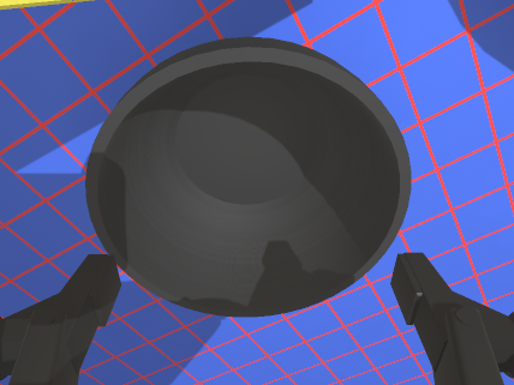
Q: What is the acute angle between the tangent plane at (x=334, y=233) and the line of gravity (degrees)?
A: 17
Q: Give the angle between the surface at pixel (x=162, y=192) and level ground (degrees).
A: 56
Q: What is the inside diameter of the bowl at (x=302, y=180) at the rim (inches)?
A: 3.9
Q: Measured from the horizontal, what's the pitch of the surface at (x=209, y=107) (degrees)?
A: 0
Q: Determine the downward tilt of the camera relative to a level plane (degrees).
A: 57
